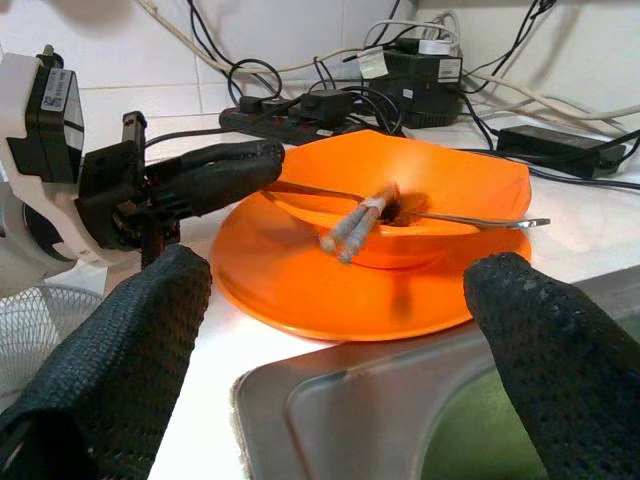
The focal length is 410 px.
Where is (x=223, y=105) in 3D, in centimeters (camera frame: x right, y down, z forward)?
(-17.8, -24.1, 74.9)

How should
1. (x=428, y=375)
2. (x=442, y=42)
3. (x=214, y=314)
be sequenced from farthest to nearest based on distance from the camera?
(x=442, y=42)
(x=214, y=314)
(x=428, y=375)

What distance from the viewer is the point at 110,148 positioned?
221 mm

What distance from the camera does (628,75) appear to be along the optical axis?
1.493 ft

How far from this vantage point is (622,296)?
266 mm

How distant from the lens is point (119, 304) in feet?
0.23

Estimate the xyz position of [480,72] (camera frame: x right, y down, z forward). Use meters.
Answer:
(0.266, -0.264, 0.652)

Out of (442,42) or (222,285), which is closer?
(222,285)

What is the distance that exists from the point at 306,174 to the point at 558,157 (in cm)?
32.4

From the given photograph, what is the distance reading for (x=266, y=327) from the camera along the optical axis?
234 mm

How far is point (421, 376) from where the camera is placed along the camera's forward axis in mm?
203

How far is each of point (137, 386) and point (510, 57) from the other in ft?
2.27

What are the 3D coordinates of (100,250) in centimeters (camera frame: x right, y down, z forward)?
(-12.1, 0.9, 22.2)

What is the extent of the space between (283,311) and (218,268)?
0.05 metres

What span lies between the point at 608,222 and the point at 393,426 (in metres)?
0.31

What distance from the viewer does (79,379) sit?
5.7 centimetres

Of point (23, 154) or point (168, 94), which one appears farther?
point (168, 94)

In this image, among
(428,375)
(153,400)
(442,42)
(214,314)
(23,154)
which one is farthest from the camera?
(442,42)

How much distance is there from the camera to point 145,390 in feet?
0.22

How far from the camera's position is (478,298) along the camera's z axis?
0.10 m

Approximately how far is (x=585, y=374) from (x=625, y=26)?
0.56 m

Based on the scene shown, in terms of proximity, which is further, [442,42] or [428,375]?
[442,42]

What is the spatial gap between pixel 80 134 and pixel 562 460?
22.6cm
